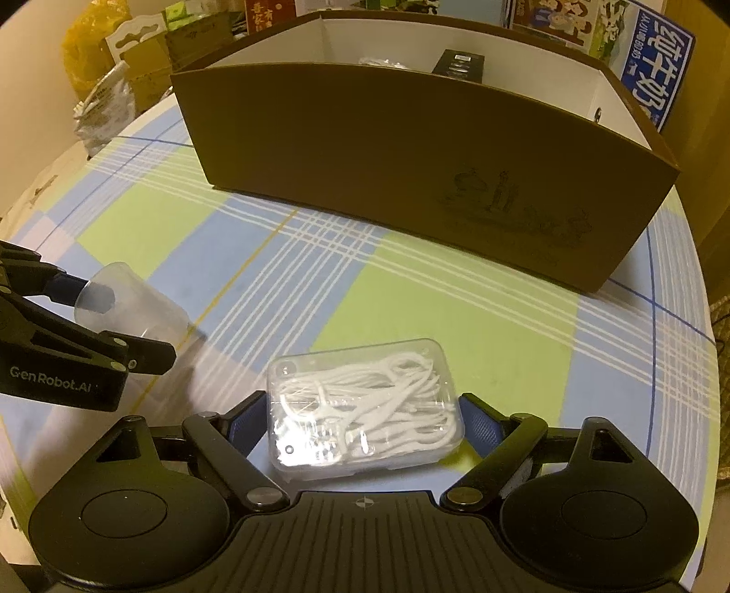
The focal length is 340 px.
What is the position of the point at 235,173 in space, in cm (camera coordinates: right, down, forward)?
(-10.6, -11.7, 25.1)

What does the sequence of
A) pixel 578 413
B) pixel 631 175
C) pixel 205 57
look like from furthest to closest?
pixel 205 57 > pixel 578 413 > pixel 631 175

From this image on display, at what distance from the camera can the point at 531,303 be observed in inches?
8.06

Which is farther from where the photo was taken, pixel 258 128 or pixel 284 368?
pixel 258 128

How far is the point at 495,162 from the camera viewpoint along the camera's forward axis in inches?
6.35

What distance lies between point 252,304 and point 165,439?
0.451 ft

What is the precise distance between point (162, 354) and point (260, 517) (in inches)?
5.30

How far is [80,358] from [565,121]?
22.4 centimetres

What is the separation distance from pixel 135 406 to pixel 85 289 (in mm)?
80

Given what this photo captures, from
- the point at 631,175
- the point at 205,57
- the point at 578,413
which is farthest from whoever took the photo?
the point at 205,57

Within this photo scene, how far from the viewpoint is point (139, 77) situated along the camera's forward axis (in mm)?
792

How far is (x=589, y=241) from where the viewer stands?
0.564 feet

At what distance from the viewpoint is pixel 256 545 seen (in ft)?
0.142

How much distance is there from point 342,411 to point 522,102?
161 mm

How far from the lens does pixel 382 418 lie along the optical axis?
0.127 m

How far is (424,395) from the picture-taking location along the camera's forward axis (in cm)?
13.2

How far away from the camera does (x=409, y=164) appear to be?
0.186m

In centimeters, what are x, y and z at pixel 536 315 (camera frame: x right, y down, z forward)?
(11.0, 0.0, 20.0)

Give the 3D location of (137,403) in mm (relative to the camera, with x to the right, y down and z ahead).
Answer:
(-139, 54, 171)

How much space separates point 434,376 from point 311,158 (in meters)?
0.163

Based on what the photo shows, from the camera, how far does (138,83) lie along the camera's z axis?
81.3 cm

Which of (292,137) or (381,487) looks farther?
(292,137)

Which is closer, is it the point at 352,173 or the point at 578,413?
the point at 578,413
